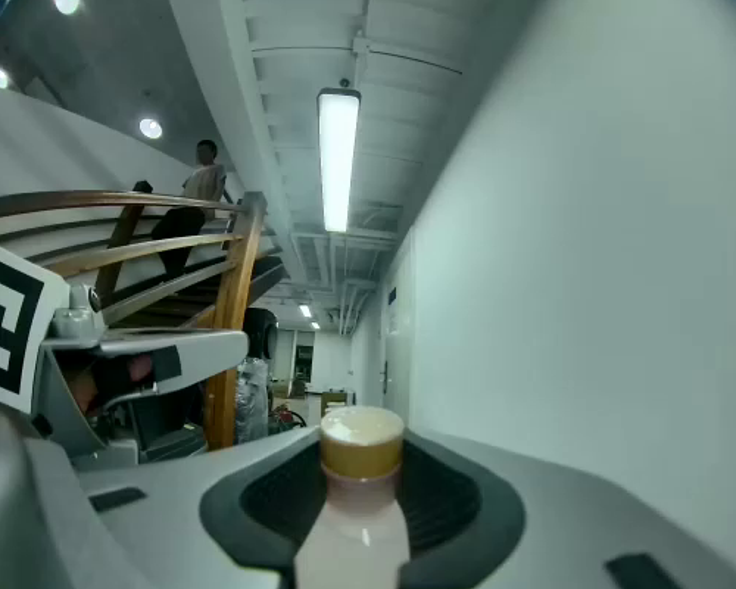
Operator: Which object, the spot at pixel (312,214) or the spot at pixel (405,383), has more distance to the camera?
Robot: spot at pixel (312,214)
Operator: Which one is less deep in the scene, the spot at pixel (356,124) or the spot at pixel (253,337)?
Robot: spot at pixel (356,124)
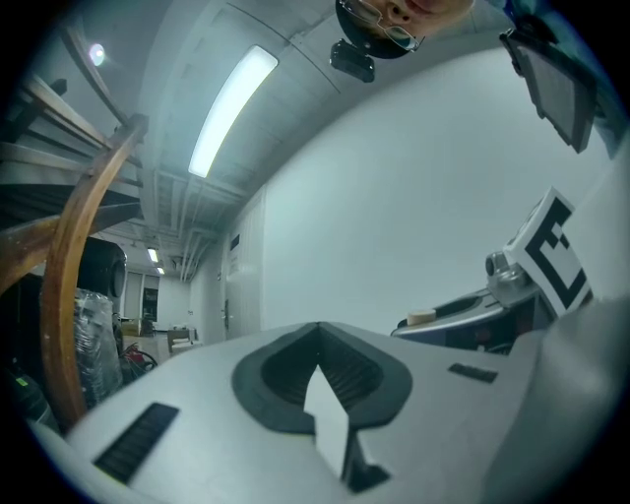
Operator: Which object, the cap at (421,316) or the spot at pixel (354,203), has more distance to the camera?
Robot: spot at pixel (354,203)
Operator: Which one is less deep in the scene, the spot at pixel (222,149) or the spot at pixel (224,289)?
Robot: spot at pixel (222,149)
